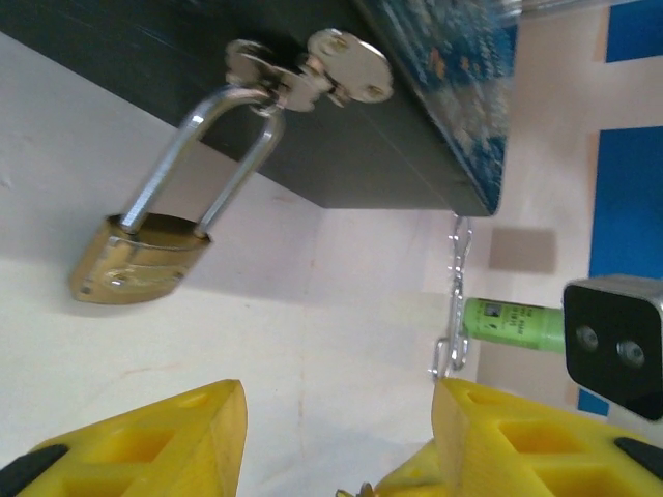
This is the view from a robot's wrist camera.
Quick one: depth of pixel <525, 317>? about 44.9 centimetres
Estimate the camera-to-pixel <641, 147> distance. about 59.1 centimetres
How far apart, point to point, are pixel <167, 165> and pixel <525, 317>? about 44.7 centimetres
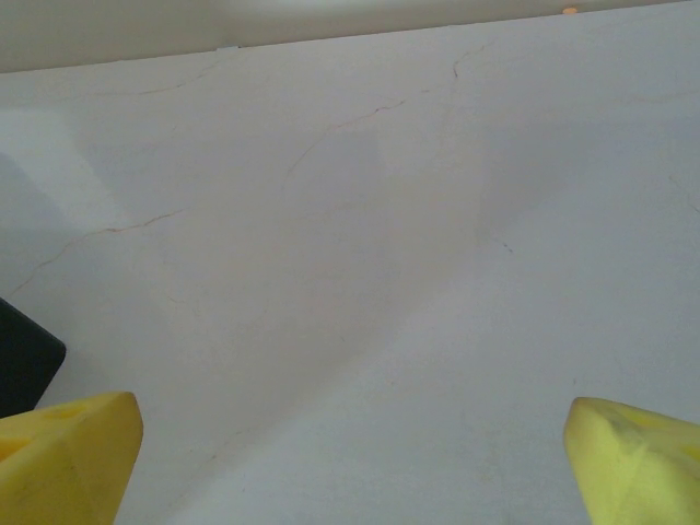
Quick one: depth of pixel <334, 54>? about 36.3 centimetres
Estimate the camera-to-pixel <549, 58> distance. about 30.7 centimetres
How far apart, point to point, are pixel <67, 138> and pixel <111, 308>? about 20.8 centimetres
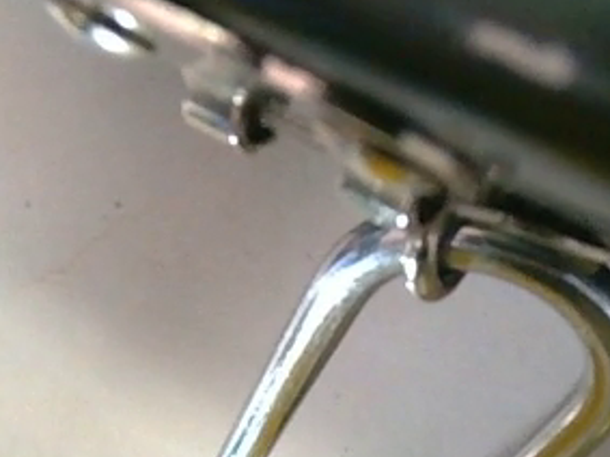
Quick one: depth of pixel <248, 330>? about 13.2 centimetres
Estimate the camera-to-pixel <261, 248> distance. about 13.4 centimetres
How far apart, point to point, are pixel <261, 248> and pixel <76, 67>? about 5.8 centimetres
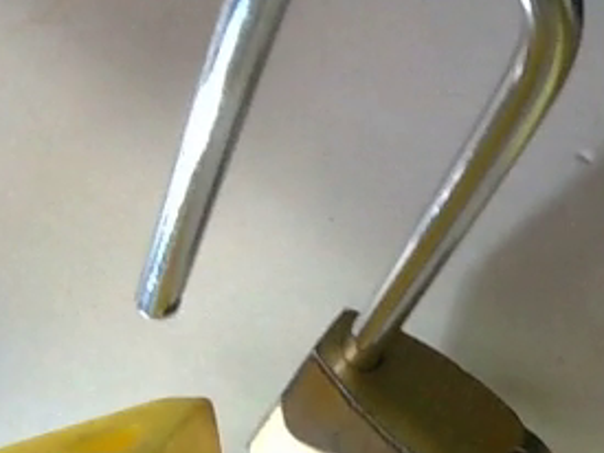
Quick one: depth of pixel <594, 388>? about 10.1 centimetres
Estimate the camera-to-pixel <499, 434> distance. about 9.3 centimetres
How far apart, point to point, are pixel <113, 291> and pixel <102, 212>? about 1.3 centimetres
